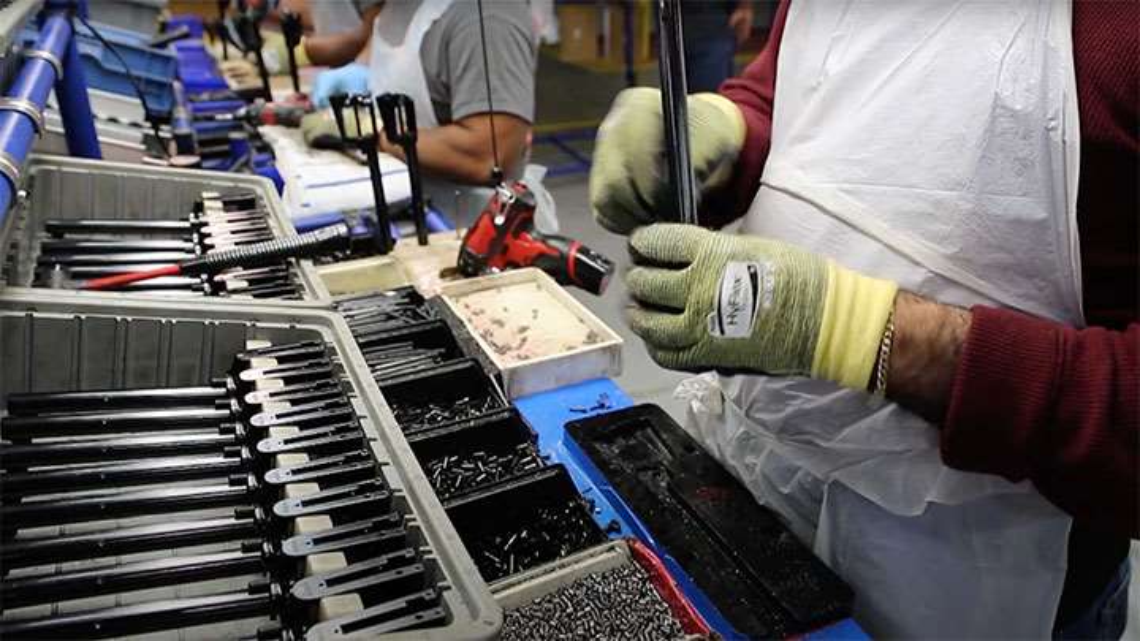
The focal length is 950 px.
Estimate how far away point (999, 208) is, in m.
0.677
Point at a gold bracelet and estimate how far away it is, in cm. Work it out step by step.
Position in the image: (884, 356)
Endpoints: (877, 394), (892, 311)
Span in the image = sqrt((892 - 877)^2 + (394 - 311)^2) = 84 px
Physical span: about 5.9 cm
Depth = focal length * physical span / span in the image = 950 * 5.9 / 84 = 66.7 cm
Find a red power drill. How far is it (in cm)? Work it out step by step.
Position in the image: (528, 244)
Endpoints: (474, 223), (608, 276)
Span in the image = sqrt((608 - 474)^2 + (276 - 223)^2) = 144 px
Physical span: about 16.9 cm
Depth = focal length * physical span / span in the image = 950 * 16.9 / 144 = 111.5 cm
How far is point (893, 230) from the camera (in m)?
0.718
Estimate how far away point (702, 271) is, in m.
0.687
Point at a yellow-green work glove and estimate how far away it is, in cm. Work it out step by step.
Position in the image: (752, 304)
Endpoints: (626, 279), (882, 333)
Span in the image = sqrt((882 - 626)^2 + (333 - 279)^2) = 262 px
Physical span: about 18.5 cm
Depth = focal length * physical span / span in the image = 950 * 18.5 / 262 = 67.1 cm
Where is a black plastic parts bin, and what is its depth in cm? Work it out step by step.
Position in the image: (524, 523)
Endpoints: (459, 532), (589, 512)
Span in the image = sqrt((589 - 459)^2 + (532 - 512)^2) = 132 px
Physical span: about 11.0 cm
Depth = focal length * physical span / span in the image = 950 * 11.0 / 132 = 79.2 cm
